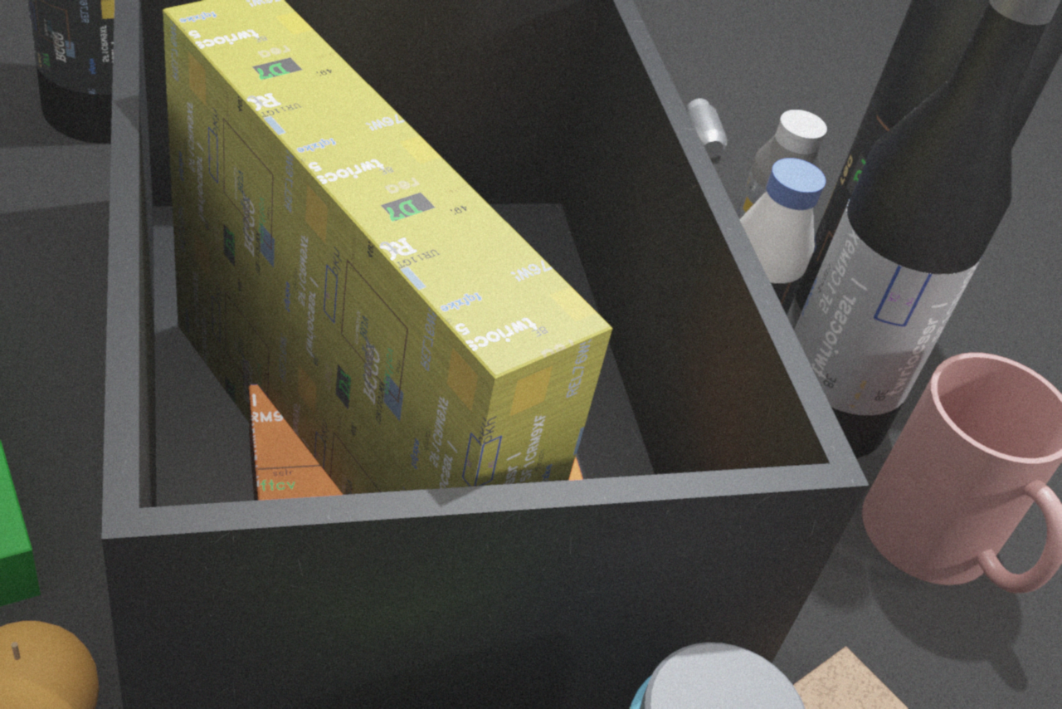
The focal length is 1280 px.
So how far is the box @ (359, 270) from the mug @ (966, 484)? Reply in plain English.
Going straight from the box @ (359, 270) to the mug @ (966, 484) covers 338 mm.

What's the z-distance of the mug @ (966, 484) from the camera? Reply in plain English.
The depth of the mug @ (966, 484) is 662 mm.

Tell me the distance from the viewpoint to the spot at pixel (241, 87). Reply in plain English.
The range from the camera to the spot at pixel (241, 87) is 575 mm.

